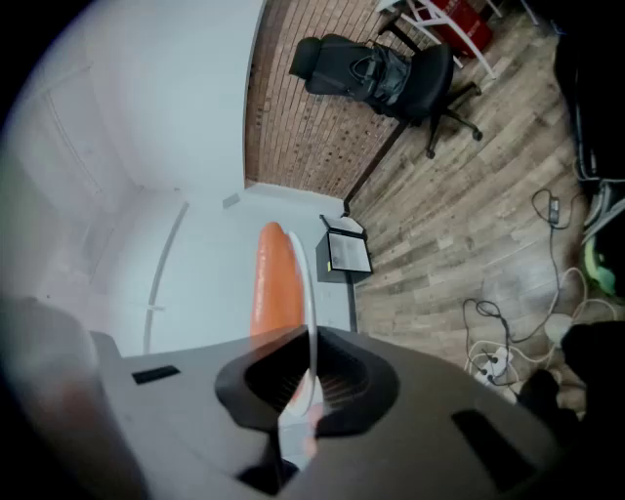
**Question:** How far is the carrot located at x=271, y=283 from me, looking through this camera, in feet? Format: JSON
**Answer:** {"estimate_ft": 0.4}

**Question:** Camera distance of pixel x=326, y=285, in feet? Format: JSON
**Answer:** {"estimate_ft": 5.1}

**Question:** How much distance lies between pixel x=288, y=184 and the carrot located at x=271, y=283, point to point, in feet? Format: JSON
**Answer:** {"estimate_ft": 6.0}

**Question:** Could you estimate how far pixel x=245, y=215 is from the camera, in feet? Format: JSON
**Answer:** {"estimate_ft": 5.3}

